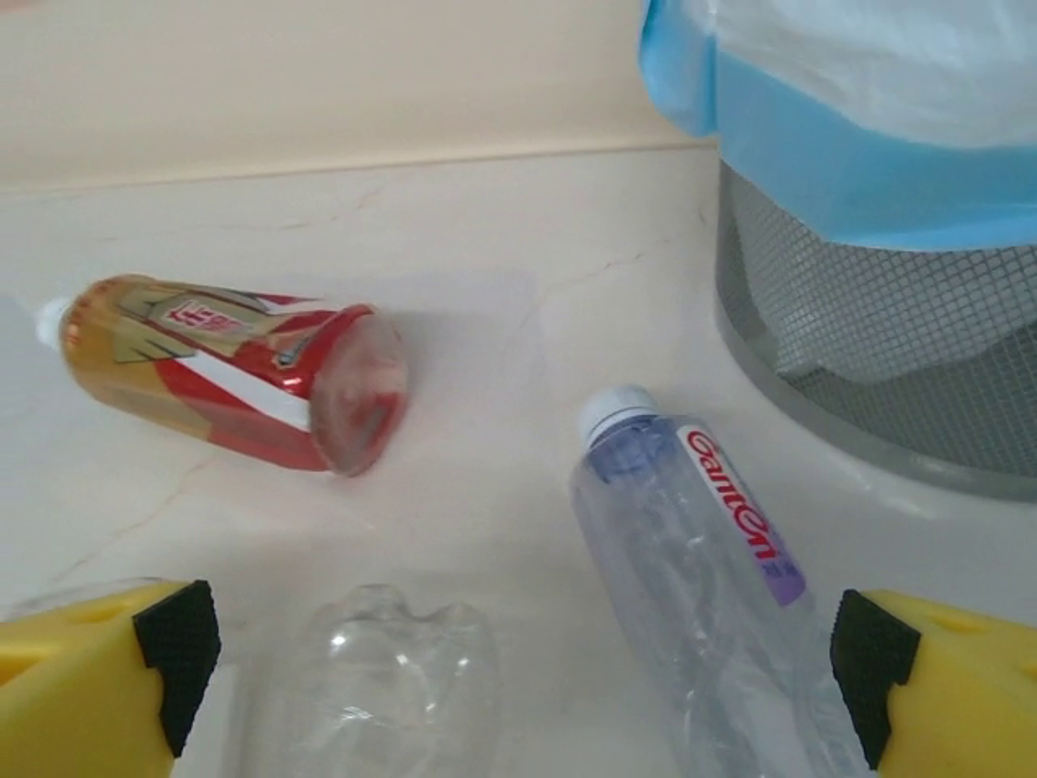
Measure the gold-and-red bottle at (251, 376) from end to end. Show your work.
Physical span: about 15.0 cm
Endpoints: (61, 352), (405, 396)
Apparent span = sqrt((405 - 61)^2 + (396 - 352)^2) = 347 px
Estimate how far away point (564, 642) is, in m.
0.216
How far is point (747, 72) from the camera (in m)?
0.141
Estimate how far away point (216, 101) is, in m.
0.457
